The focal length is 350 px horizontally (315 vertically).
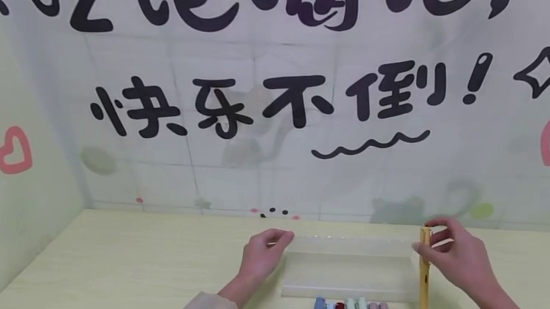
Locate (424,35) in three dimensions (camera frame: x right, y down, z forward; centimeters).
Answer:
(21.3, -18.8, 49.4)

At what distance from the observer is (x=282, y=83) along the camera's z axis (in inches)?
21.47

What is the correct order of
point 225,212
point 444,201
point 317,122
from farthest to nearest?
point 225,212 > point 444,201 > point 317,122

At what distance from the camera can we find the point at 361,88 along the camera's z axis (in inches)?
21.18

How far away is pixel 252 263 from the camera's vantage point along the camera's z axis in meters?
0.481

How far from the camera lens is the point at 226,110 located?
57.8cm

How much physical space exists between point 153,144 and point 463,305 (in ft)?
1.918

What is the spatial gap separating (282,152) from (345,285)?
26.7 cm

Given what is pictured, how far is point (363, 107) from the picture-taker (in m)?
0.556

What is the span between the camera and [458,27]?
0.488m

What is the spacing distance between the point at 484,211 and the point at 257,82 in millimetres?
511

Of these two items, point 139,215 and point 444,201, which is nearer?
point 444,201

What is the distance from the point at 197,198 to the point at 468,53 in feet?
1.797

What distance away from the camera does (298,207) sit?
693 millimetres

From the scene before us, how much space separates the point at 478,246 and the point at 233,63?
17.17 inches

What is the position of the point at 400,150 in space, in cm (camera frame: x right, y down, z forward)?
(22.3, -0.7, 60.5)

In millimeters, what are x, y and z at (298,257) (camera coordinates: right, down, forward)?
(41, 201, 605)

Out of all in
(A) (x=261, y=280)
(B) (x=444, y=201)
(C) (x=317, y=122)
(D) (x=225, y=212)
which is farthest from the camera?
(D) (x=225, y=212)

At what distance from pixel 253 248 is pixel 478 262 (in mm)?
301

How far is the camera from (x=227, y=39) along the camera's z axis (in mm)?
516

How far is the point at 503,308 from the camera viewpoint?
0.347 meters
